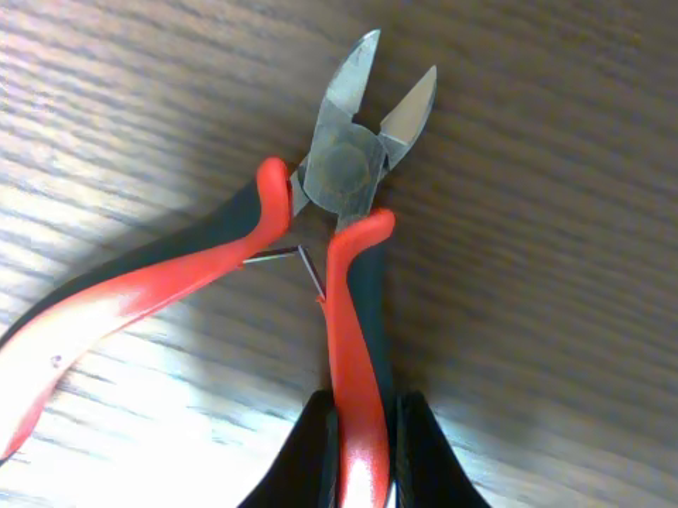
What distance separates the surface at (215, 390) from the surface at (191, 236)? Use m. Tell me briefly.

As the crow flies, the surface at (215, 390) to the surface at (191, 236) is 0.035 meters.

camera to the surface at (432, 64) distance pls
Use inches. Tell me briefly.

In this image, the depth of the surface at (432, 64) is roughly 3.2 inches.

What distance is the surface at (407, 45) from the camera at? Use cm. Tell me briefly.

The depth of the surface at (407, 45) is 8.1 centimeters.

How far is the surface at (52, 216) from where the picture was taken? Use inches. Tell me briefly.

The surface at (52, 216) is at a depth of 3.7 inches.

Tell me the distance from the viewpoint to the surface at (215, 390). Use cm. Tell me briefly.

The depth of the surface at (215, 390) is 10.1 centimeters.

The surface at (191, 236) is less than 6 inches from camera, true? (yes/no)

yes

